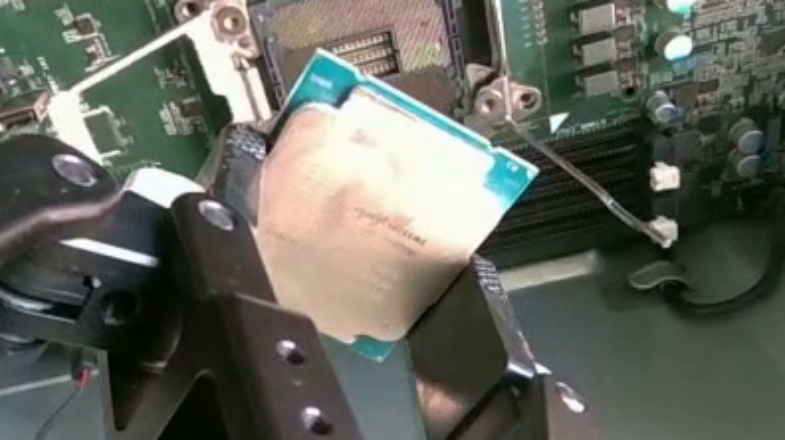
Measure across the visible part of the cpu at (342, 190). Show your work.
True size ≈ 4.4 cm
Edges: (270, 141), (459, 270)
Size in the image = √((459 - 270)² + (270 - 141)²) = 229 px
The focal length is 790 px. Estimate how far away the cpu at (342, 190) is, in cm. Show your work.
Distance = focal length · true size / size in the image = 790 · 4.4 / 229 = 15.2 cm
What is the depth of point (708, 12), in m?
0.234
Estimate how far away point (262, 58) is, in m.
0.241
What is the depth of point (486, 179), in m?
0.142
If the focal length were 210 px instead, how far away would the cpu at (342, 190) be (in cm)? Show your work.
Distance = focal length · true size / size in the image = 210 · 4.4 / 229 = 4.0 cm
